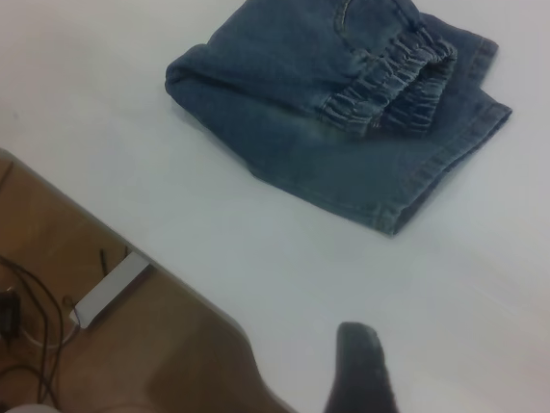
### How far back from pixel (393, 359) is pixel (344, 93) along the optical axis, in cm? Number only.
10.1

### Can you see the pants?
yes

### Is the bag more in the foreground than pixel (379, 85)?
no bag in view

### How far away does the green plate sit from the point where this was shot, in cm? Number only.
no green plate in this image

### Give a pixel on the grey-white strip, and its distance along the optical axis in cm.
(108, 290), 136.2cm

